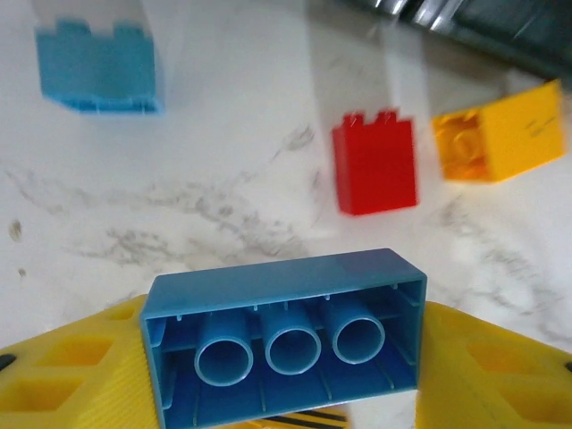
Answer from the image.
Along the camera's left-right direction, which way would the red lego at [374, 154] have to move to get farther from the yellow lego at [493, 142]: right or left? Answer: left
If the arm must stay on the far side of the yellow lego at [493, 142] from the blue lego at [273, 339], which side of the yellow lego at [493, 142] should it be on, left or right? Answer: right
If the image were mirrored left-to-right, which side would the blue lego at [273, 339] be on relative to the red lego at [374, 154], left or right? Answer: right
